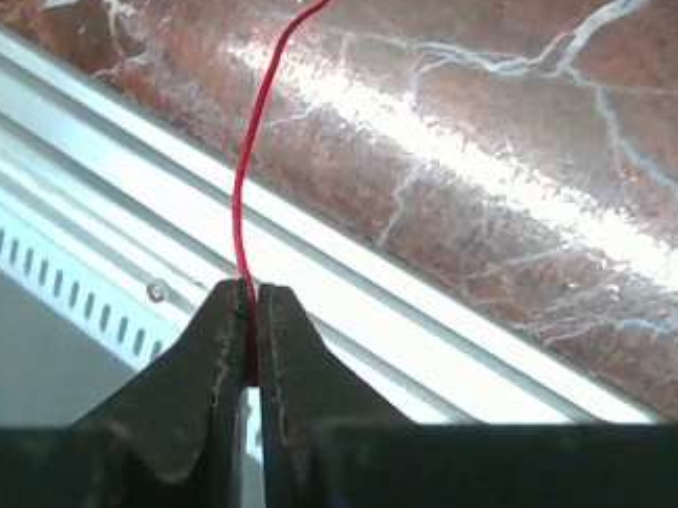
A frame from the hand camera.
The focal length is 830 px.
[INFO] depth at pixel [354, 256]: 33.2 cm.
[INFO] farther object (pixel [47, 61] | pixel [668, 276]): Pixel [47, 61].
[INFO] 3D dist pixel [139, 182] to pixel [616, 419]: 22.0 cm.
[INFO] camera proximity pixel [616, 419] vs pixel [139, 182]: Pixel [616, 419].
